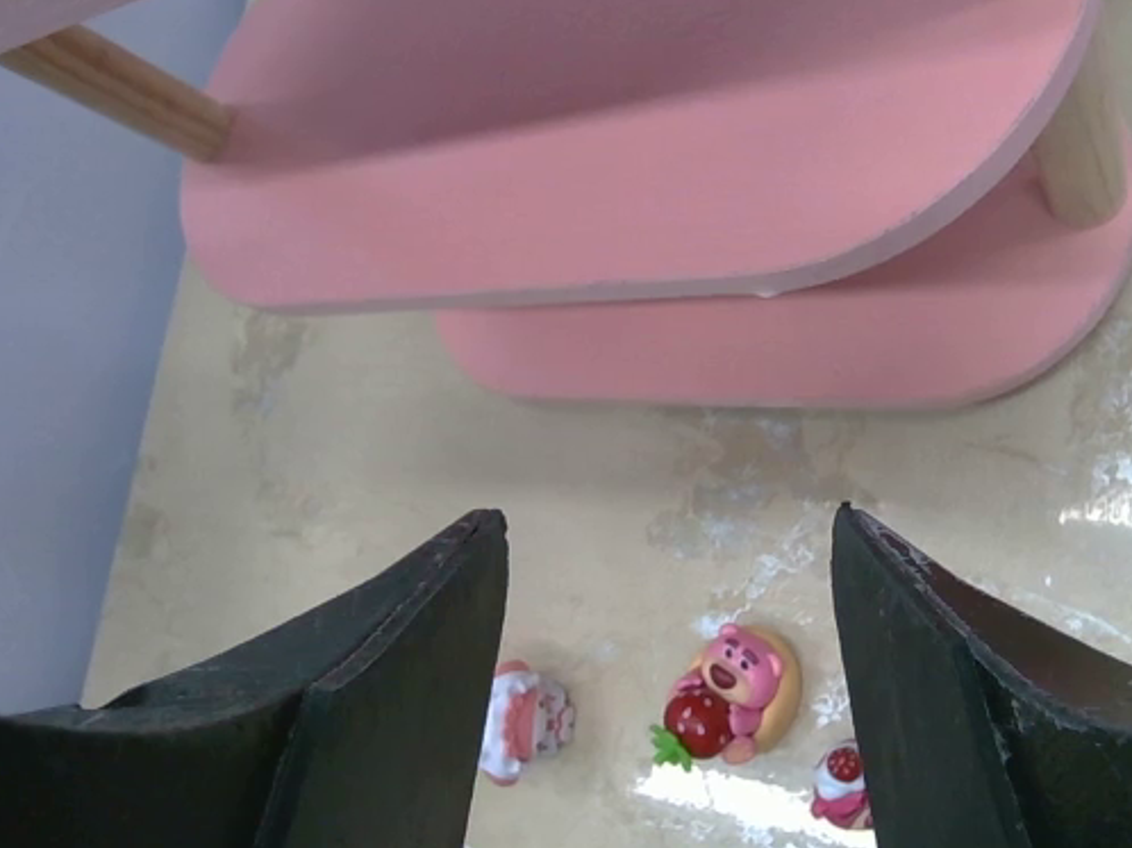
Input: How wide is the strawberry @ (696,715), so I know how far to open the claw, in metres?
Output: around 0.033 m
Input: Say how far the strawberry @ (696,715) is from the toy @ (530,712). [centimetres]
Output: around 10.0 cm
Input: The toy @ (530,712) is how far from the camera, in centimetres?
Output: around 44.2 cm
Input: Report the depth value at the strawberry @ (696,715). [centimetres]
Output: around 38.5 cm
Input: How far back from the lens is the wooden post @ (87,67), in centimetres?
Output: around 36.0 cm
